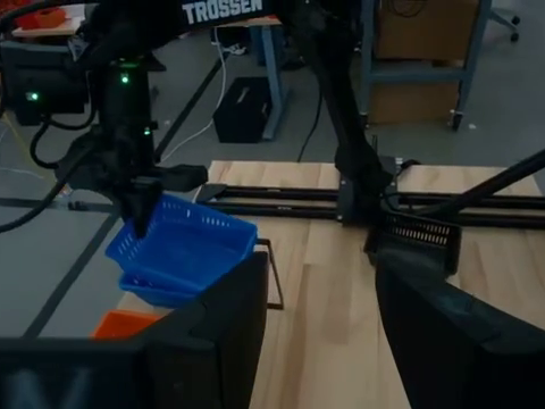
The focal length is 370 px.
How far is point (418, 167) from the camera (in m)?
0.87
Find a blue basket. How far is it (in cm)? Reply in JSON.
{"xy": [196, 243], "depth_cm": 53.2}
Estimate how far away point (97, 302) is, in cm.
176.0
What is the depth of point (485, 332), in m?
0.06
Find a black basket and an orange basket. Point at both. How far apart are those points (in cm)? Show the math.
Black basket: at (409, 233), depth: about 72.0 cm
Orange basket: at (124, 323), depth: about 41.5 cm
Offset across the image: about 42.6 cm
Depth offset = 72.0 - 41.5 = 30.5 cm
Straight-line distance = sqrt(offset across the image^2 + depth offset^2) = sqrt(42.6^2 + 30.5^2) = 52.4 cm
